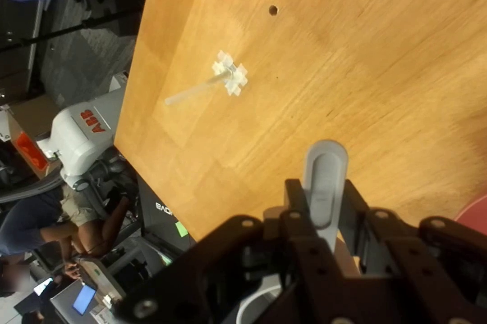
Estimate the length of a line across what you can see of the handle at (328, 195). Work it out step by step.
True size: about 1.8 cm
Edges: (304, 192), (342, 198)
Size in pixels = sqrt((342 - 304)^2 + (198 - 192)^2) = 38 px
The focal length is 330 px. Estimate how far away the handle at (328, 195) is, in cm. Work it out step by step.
Depth = focal length * true size / size in pixels = 330 * 1.8 / 38 = 15.6 cm
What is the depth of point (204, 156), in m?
0.520
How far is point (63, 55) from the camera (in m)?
2.460
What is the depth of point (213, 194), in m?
0.566
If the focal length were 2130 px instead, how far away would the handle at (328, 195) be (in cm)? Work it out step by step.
Depth = focal length * true size / size in pixels = 2130 * 1.8 / 38 = 100.9 cm
